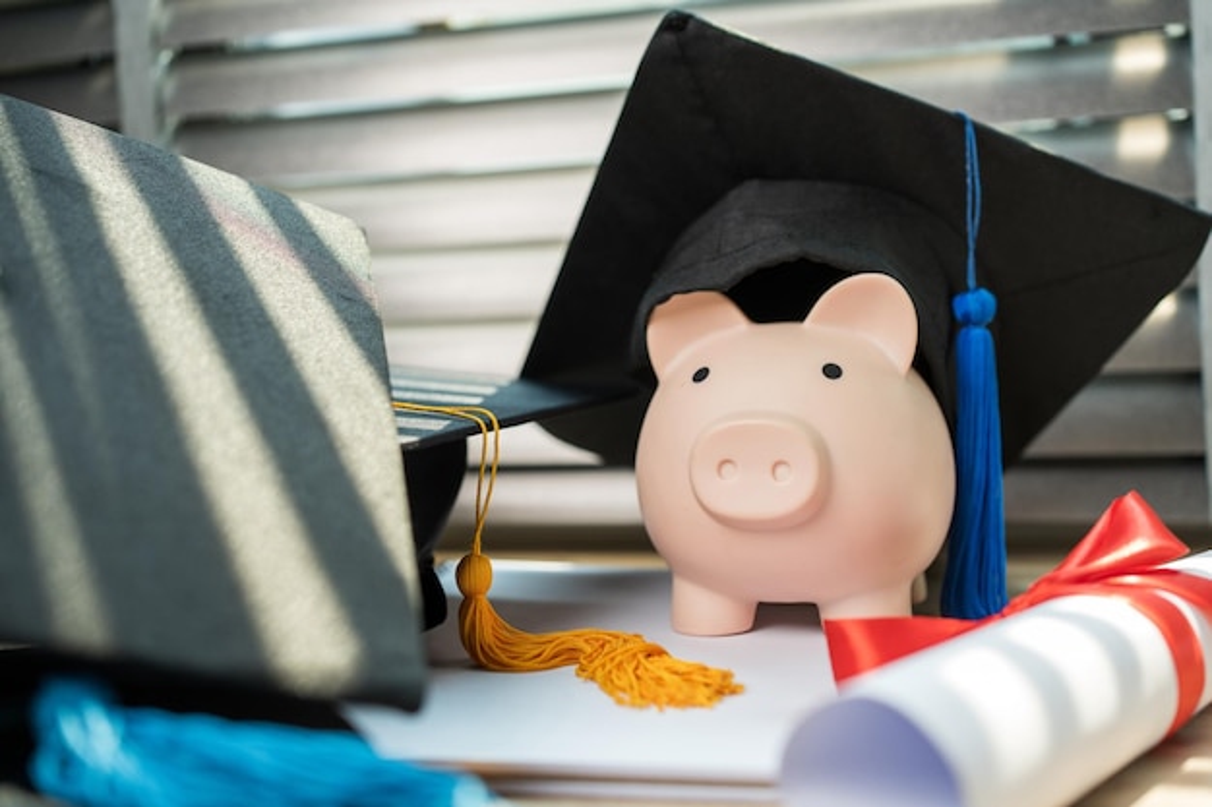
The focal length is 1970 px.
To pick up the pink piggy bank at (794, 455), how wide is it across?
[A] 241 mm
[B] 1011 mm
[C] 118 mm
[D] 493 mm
C
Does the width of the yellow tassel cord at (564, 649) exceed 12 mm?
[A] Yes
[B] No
A
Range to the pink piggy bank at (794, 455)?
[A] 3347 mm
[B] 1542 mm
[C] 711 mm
C
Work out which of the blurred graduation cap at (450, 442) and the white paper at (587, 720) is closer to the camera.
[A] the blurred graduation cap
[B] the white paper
B
